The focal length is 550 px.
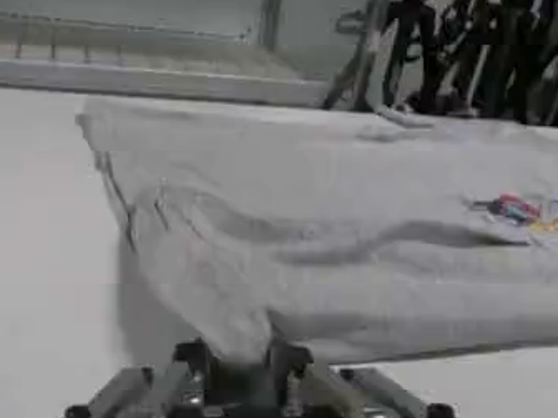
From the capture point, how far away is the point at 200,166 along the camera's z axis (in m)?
0.41

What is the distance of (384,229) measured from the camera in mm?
348

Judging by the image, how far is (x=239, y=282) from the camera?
26.7 cm

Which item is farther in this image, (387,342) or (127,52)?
(127,52)

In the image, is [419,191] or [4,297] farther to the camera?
[419,191]

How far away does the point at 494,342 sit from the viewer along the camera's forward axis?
0.924 feet

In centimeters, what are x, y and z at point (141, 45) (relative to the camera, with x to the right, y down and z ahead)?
(-27.6, -32.7, 108.1)

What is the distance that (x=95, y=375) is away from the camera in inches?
8.08

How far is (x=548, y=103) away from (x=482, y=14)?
477 millimetres

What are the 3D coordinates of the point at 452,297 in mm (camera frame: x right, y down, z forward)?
(90, 47, 301)

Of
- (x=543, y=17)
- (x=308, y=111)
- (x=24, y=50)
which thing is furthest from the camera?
(x=543, y=17)

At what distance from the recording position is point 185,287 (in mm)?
253

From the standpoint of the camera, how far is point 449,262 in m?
0.34

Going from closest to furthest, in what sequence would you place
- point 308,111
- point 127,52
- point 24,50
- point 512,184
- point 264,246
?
point 264,246
point 512,184
point 308,111
point 24,50
point 127,52

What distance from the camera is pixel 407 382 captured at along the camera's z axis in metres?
0.24

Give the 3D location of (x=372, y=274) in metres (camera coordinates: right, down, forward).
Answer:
(0.050, 0.036, 0.308)

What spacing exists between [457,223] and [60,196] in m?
0.27

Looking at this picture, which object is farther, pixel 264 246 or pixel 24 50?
pixel 24 50

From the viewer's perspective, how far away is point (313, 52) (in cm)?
136.3

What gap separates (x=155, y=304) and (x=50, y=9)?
42.85 inches

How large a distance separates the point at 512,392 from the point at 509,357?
0.084 feet

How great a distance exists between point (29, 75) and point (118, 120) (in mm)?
474

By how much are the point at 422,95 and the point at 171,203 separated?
0.93 m
